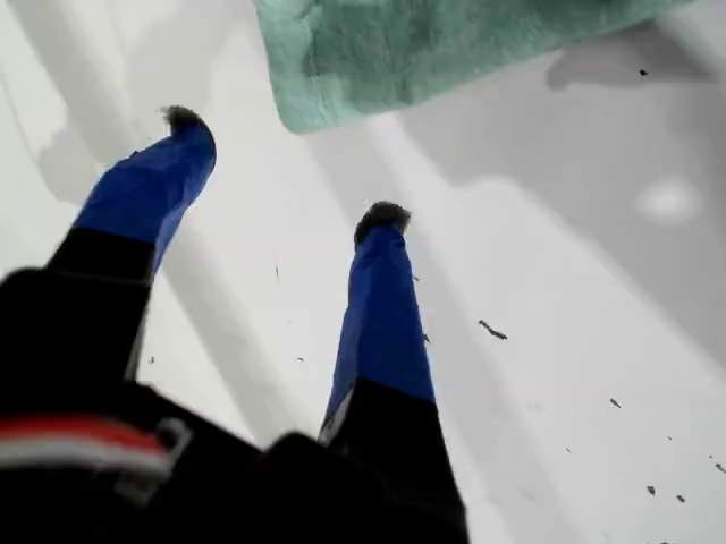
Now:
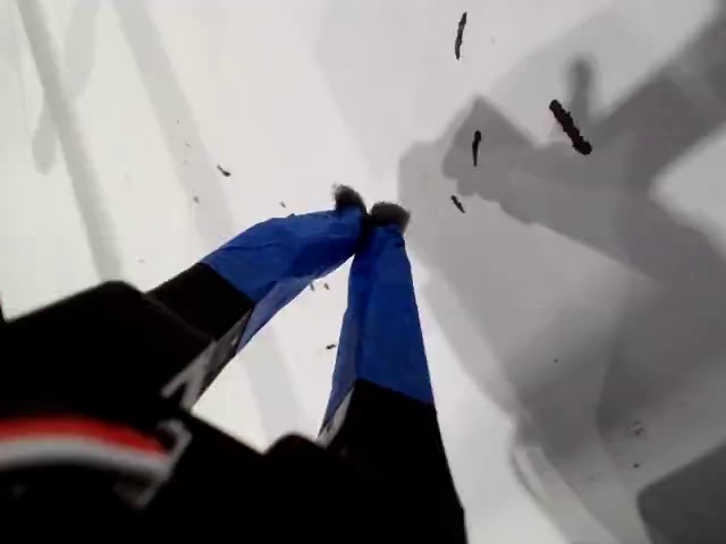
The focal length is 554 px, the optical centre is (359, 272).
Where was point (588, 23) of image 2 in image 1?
out of view
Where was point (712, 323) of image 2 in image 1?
out of view
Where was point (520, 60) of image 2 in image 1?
out of view
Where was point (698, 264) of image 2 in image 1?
out of view
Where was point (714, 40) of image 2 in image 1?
out of view
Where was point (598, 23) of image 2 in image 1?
out of view
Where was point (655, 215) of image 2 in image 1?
out of view
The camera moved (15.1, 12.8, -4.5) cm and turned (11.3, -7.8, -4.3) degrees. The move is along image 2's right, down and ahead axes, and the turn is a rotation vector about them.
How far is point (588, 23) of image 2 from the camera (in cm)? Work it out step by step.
Same point in image 1: out of view, so can't triangulate
Depth by eye ≈ 13.0 cm
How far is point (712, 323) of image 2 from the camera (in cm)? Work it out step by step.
Same point in image 1: out of view, so can't triangulate
Depth by eye ≈ 13.1 cm
